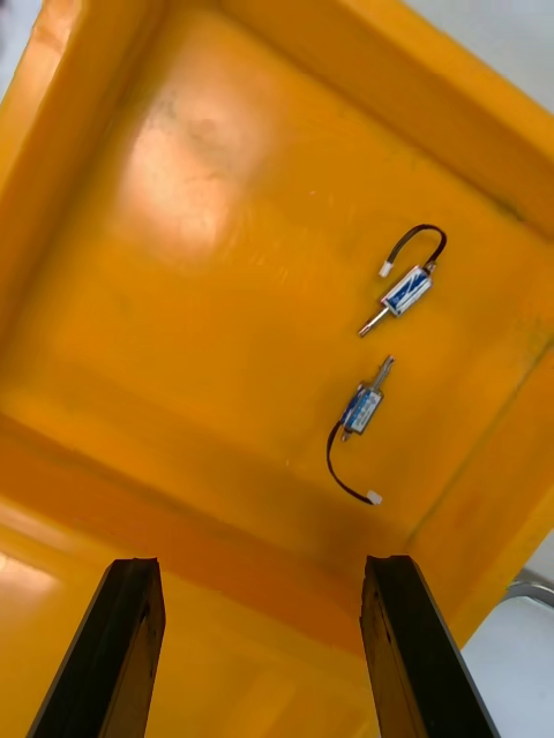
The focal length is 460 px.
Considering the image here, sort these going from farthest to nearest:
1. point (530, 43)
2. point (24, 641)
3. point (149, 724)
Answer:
point (149, 724)
point (24, 641)
point (530, 43)

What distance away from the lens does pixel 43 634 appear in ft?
1.037

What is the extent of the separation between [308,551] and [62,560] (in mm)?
162

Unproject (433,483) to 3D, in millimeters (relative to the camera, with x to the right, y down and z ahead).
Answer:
(116, 87, 314)

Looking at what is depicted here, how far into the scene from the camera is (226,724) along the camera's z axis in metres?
0.344

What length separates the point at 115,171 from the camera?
0.854 feet

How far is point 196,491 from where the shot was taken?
0.303 m

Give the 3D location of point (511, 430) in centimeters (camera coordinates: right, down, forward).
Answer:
(16.0, 4.7, 29.3)

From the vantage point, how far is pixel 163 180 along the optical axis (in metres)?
0.263

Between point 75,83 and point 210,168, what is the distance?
79mm

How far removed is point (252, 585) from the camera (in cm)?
27.2

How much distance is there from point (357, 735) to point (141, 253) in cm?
31.9

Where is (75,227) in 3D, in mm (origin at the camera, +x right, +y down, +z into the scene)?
(-112, -76, 265)

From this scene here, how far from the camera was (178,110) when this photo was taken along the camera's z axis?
25.6 cm

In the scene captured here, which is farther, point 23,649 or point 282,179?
point 23,649

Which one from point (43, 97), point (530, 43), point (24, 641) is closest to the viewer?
point (43, 97)

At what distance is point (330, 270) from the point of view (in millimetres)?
278

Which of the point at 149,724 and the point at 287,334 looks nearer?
the point at 287,334

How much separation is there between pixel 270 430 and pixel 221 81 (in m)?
0.211

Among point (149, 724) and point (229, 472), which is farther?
point (149, 724)

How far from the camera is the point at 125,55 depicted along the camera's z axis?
0.783ft

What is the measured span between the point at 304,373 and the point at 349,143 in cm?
14.0

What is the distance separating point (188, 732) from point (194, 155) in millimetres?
413
